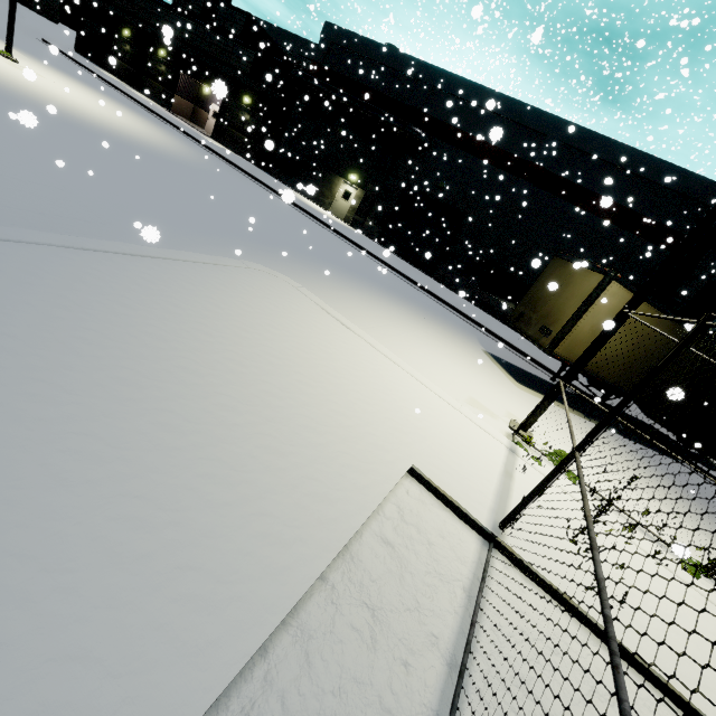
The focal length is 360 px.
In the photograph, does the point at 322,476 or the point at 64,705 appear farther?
the point at 322,476

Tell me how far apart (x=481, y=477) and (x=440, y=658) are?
258cm

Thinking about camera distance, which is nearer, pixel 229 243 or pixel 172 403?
pixel 172 403

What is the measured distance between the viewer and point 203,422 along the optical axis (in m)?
3.28

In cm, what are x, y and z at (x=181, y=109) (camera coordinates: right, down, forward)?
(-1687, -2384, 3428)

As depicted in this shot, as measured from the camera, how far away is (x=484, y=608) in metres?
3.29

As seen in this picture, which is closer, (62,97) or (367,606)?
(367,606)

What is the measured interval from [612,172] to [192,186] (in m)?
21.2

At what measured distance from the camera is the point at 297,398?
14.2ft

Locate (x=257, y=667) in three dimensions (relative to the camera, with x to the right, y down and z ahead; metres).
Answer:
(-0.59, 1.81, 2.09)

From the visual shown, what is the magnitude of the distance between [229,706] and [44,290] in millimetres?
4066

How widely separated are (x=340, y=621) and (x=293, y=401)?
2287mm

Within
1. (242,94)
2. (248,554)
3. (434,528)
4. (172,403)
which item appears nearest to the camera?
(248,554)

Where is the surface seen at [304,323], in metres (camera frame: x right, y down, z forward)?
(-0.95, -0.61, 6.41)

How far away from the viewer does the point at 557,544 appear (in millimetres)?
4492

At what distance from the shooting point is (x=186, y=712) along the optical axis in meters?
1.70

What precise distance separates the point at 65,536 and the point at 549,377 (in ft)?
56.2

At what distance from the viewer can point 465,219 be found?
23.2 m

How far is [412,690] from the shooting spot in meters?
2.40

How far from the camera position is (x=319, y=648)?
7.66 feet

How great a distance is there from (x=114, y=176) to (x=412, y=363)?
8.89 metres

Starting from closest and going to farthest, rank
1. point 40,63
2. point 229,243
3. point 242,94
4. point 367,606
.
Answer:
point 367,606
point 229,243
point 40,63
point 242,94

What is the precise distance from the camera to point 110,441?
2672 millimetres
